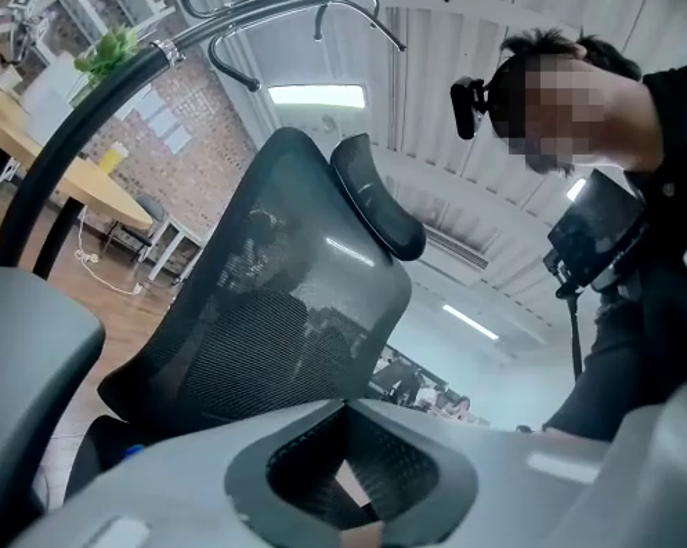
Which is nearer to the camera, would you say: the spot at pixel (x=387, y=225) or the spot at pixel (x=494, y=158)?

The spot at pixel (x=387, y=225).

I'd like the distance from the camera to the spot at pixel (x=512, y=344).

3.5m.

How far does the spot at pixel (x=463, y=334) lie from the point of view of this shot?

4.0m.

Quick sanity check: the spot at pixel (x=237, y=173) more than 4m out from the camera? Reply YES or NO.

NO.

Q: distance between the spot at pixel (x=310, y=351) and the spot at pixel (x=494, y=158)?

2.3m.

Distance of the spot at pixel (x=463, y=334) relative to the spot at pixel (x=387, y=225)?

4.5m.

